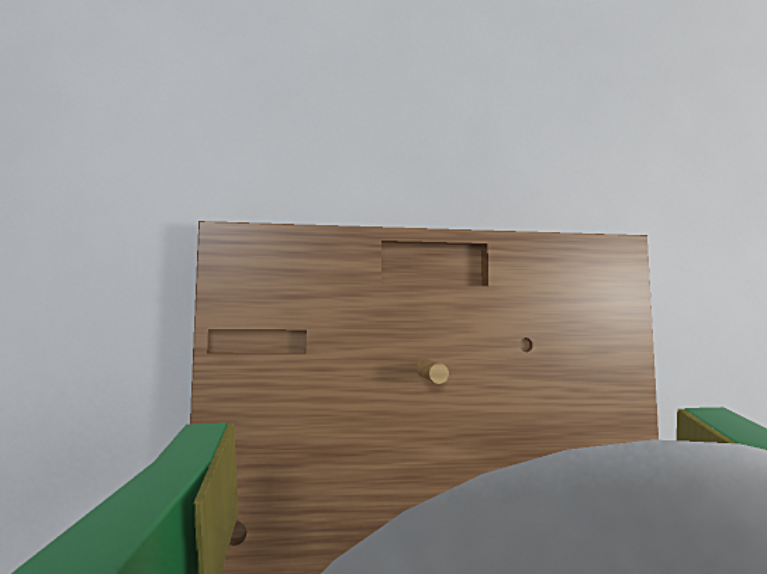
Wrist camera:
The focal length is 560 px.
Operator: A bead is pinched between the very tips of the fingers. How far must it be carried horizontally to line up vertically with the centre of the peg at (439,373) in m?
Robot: 0.023
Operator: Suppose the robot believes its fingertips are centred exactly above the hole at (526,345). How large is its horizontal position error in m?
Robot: 0.065
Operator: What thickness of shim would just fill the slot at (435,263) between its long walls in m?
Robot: 0.018
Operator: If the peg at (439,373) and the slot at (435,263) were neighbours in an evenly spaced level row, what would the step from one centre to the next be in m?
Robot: 0.042
